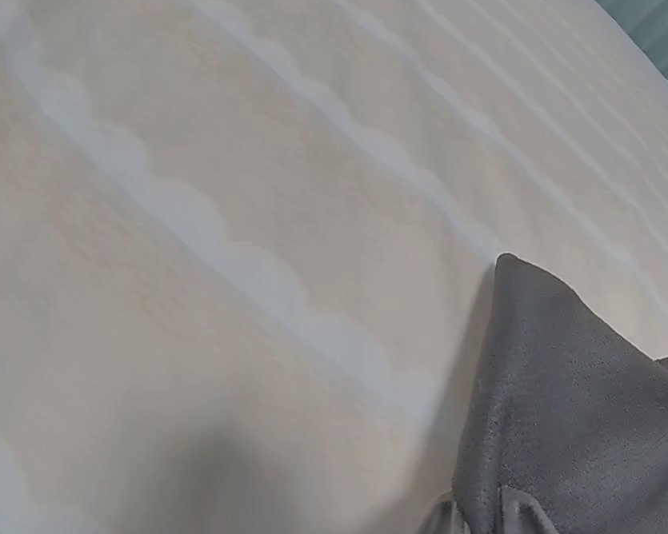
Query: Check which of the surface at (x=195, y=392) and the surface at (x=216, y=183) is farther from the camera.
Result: The surface at (x=216, y=183) is farther.
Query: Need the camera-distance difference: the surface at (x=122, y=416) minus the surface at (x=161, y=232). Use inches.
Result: -1.0 in.
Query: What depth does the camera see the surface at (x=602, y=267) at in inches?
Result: Roughly 7.5 in.
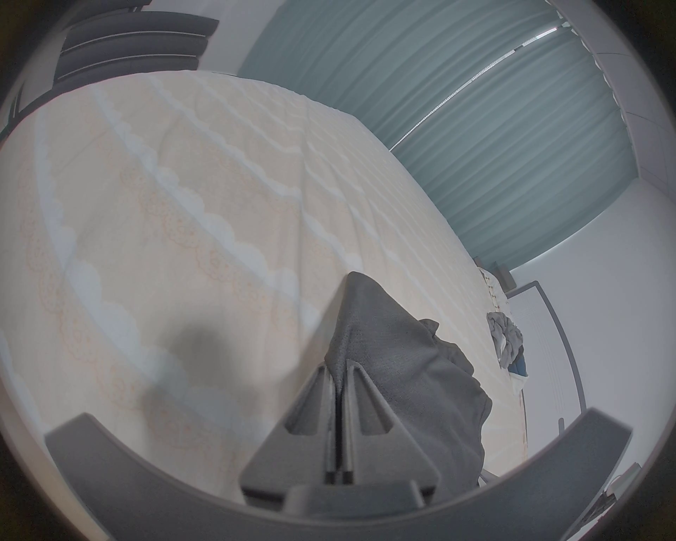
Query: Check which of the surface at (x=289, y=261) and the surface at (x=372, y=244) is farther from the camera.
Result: The surface at (x=372, y=244) is farther.
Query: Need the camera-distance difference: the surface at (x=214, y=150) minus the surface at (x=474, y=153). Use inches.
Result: -36.3 in.
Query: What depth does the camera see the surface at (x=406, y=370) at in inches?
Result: Roughly 5.2 in.
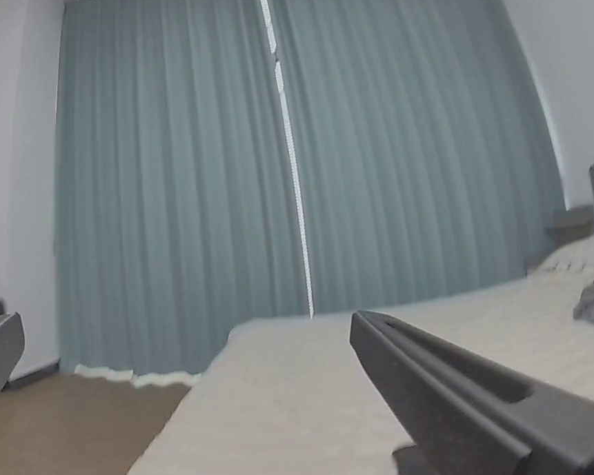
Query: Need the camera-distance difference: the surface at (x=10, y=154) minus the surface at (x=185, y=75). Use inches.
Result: -18.8 in.
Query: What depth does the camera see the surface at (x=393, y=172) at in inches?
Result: Roughly 83.7 in.
